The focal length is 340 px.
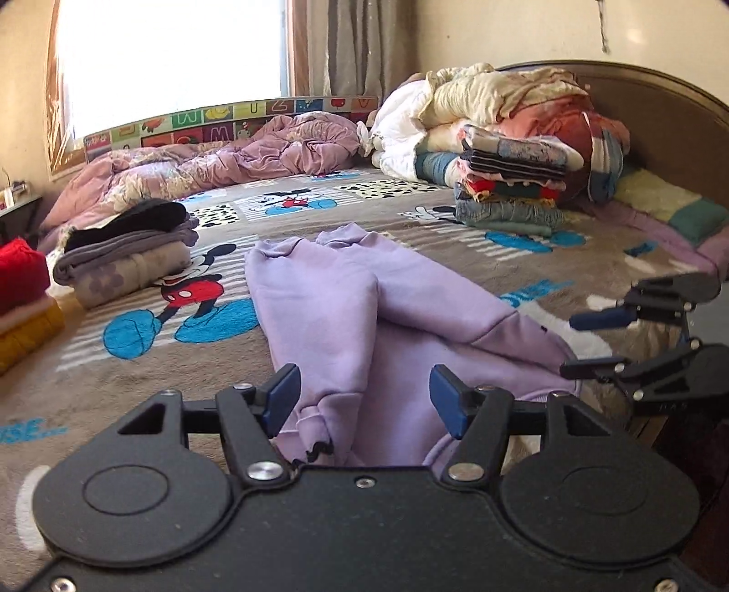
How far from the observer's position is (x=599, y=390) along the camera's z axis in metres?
0.24

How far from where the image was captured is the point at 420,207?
800mm

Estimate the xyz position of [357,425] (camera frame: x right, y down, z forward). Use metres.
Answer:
(-0.006, 0.089, 0.217)

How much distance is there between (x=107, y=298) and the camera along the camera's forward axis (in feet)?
1.31

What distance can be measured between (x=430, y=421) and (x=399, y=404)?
0.089 ft

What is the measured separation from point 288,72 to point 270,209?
1.38m

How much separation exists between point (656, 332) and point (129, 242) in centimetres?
74.9

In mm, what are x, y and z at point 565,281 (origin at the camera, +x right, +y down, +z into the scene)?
(280, -16, 419)

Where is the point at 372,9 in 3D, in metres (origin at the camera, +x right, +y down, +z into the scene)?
(0.043, -1.735, 1.545)

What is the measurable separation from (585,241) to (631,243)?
14.7 centimetres

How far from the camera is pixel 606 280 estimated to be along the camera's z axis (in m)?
0.42

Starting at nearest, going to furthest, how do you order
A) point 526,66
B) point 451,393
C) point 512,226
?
point 451,393 → point 512,226 → point 526,66

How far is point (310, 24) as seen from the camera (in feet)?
4.94

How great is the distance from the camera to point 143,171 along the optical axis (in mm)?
1211

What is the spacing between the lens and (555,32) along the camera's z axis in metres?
1.00

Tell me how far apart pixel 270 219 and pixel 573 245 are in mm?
653

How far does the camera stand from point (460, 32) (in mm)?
1456

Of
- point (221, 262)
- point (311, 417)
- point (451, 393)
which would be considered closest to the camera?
point (451, 393)

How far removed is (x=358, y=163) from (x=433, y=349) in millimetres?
1484

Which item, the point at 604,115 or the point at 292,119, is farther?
the point at 292,119

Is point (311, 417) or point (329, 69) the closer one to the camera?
point (311, 417)

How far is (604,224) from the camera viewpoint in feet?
2.28
